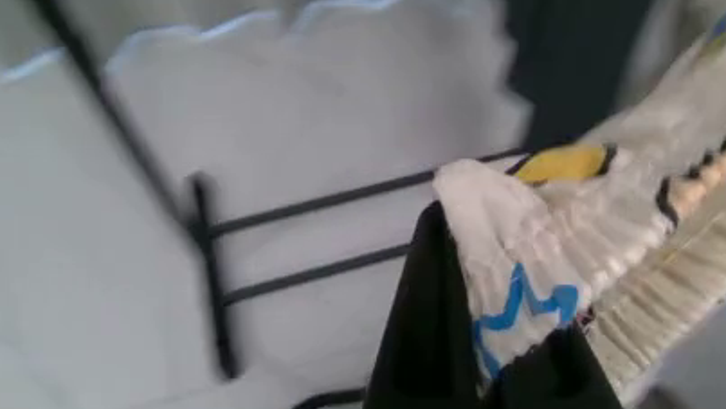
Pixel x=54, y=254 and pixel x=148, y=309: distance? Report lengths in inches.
8.7 inches
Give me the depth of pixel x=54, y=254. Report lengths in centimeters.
110.5 centimeters
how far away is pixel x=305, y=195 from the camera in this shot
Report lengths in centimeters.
114.4 centimeters
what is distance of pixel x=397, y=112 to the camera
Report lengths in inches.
49.3 inches
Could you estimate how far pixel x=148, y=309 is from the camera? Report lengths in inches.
40.6 inches
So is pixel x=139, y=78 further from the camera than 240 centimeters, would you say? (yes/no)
No
